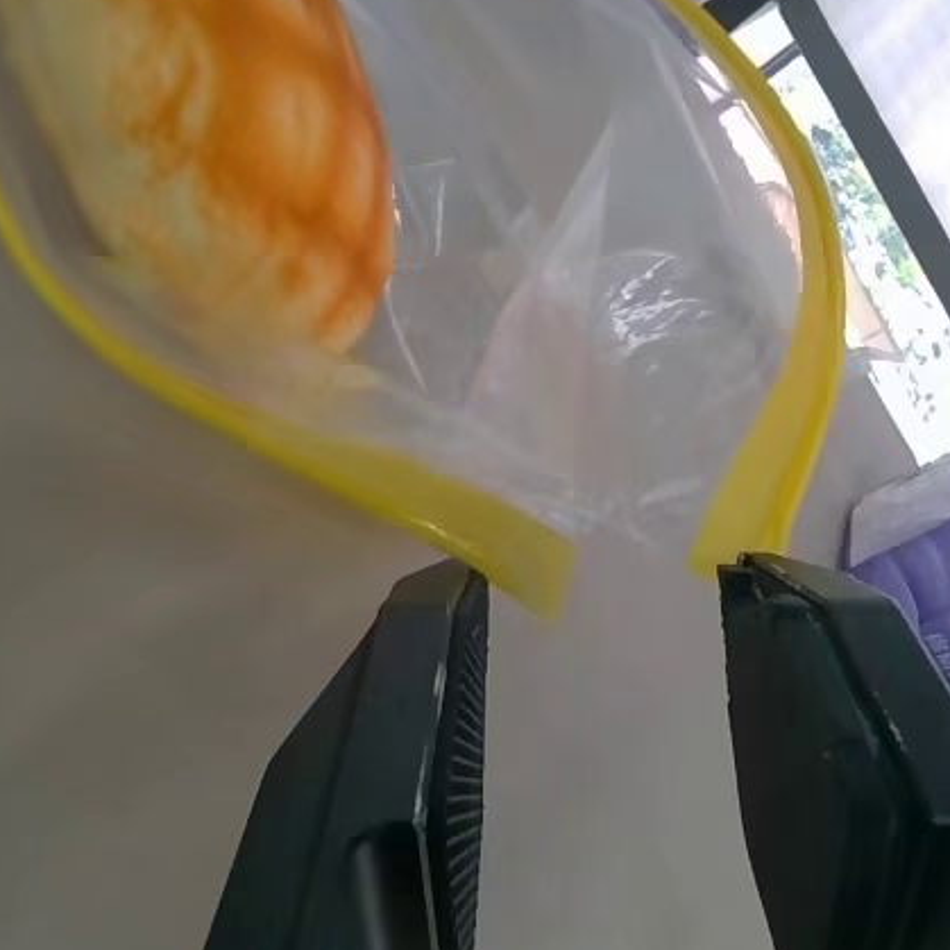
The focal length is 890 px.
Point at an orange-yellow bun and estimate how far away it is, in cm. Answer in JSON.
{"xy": [209, 123], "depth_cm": 12.2}
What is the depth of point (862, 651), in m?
0.070
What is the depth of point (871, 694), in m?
0.066
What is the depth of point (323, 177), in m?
0.131
